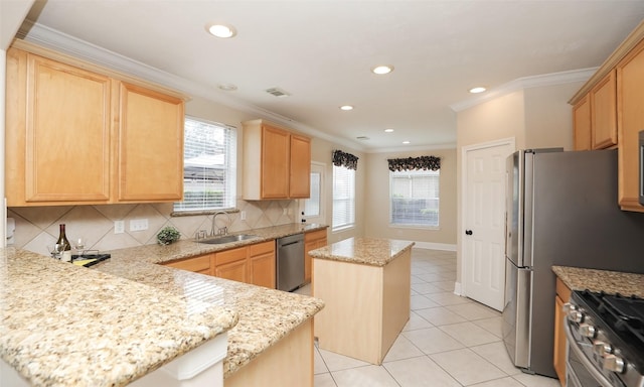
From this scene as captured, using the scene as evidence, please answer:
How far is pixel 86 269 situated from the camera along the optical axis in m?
1.11

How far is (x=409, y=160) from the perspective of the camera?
23.9ft

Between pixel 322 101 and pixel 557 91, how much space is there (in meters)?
2.52

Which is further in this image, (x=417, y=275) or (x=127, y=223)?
(x=417, y=275)

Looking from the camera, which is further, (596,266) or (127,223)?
(127,223)

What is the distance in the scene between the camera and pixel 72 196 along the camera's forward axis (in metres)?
2.02

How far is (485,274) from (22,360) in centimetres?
402

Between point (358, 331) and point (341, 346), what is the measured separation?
0.75ft

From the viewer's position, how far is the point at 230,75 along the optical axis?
2.96 meters

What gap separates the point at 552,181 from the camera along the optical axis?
2.12 meters

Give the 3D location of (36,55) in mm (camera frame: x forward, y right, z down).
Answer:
(1854, -1795, -864)

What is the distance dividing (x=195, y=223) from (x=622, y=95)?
12.4 ft

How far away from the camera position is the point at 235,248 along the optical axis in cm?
298

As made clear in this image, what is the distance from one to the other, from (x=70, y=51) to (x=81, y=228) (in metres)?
1.39

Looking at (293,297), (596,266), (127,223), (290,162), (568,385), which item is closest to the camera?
(293,297)

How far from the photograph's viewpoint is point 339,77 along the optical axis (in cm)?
300

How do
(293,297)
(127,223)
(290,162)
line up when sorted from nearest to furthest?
(293,297) → (127,223) → (290,162)

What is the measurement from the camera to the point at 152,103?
250cm

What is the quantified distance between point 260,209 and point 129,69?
2.23m

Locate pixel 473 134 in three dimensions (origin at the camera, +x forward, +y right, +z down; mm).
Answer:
(3750, 1928, -749)

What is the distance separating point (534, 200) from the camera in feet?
7.09

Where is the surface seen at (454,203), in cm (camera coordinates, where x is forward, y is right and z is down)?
(697, 313, 23)
